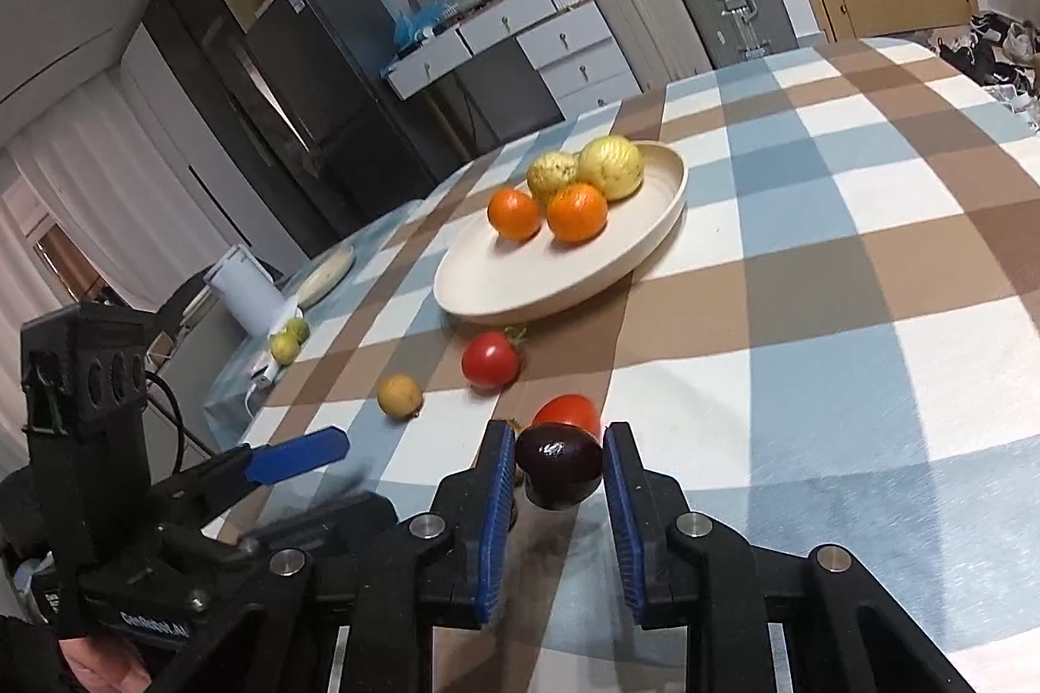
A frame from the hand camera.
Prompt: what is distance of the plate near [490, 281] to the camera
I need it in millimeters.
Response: 344

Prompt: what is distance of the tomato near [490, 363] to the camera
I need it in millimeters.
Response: 237

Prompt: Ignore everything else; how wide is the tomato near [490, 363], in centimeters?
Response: 3.2

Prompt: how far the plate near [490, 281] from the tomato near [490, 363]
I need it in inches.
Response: 4.7

